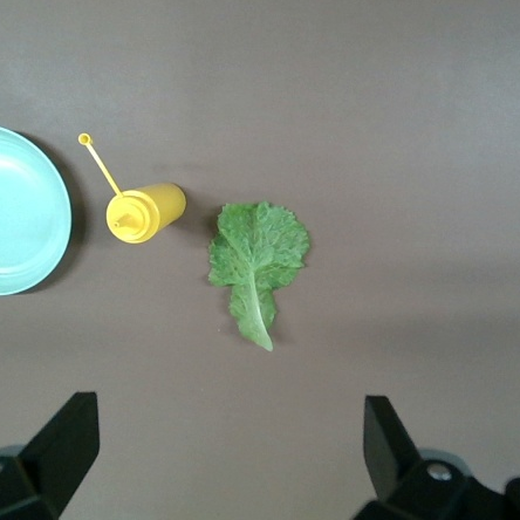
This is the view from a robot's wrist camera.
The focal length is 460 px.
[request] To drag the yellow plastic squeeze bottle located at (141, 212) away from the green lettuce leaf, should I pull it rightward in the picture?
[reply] no
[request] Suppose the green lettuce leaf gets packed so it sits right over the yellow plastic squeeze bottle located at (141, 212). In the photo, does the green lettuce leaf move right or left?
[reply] left
